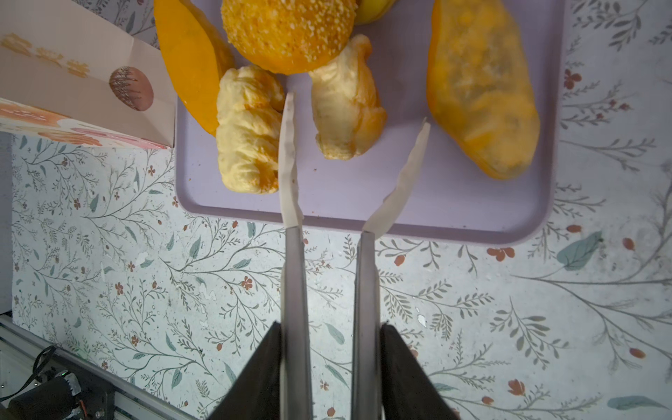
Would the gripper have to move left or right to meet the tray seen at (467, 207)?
right
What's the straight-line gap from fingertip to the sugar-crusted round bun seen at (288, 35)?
roughly 15.0 cm
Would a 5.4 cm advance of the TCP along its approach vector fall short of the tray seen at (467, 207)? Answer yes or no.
yes
